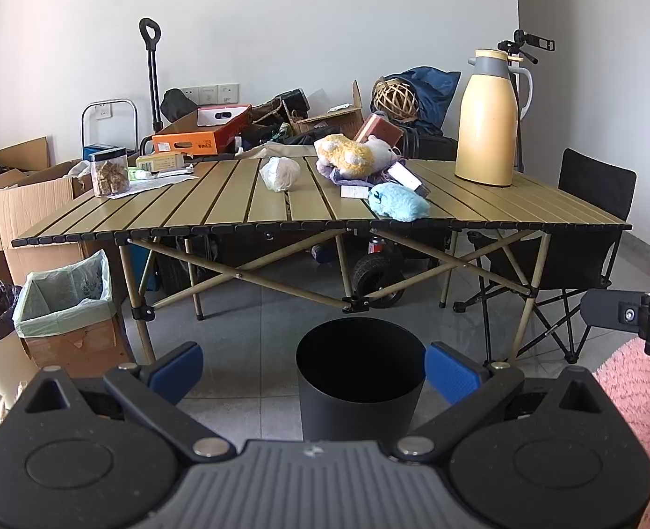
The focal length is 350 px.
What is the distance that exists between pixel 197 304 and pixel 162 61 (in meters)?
1.075

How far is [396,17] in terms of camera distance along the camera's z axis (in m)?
1.275

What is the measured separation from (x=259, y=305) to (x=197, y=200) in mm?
669

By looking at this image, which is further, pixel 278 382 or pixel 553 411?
pixel 278 382

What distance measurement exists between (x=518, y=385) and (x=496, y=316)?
1191 millimetres

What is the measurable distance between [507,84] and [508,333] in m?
0.778

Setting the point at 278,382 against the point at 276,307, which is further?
the point at 276,307

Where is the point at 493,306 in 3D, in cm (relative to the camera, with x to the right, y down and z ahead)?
(62.2, 15.6, 118.1)

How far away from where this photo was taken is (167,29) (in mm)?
1159

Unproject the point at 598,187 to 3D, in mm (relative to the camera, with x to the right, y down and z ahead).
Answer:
(795, -217, 765)

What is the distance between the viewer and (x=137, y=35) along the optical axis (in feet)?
3.729

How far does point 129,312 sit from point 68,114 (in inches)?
40.73

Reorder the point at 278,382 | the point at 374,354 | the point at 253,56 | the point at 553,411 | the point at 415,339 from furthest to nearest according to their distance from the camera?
the point at 253,56, the point at 278,382, the point at 374,354, the point at 415,339, the point at 553,411

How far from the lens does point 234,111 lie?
1.185 metres

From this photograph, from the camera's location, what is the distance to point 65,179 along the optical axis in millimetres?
804

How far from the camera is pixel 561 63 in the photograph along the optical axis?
1.749 meters

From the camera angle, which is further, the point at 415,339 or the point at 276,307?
the point at 276,307

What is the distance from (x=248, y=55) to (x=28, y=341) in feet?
4.402

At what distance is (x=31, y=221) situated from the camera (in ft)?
2.665

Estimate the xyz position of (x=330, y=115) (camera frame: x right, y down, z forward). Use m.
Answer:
(0.020, -0.467, 1.031)

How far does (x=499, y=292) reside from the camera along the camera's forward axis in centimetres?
84.4

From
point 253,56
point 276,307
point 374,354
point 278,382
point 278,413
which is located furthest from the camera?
point 253,56

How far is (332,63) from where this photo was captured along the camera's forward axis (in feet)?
4.408
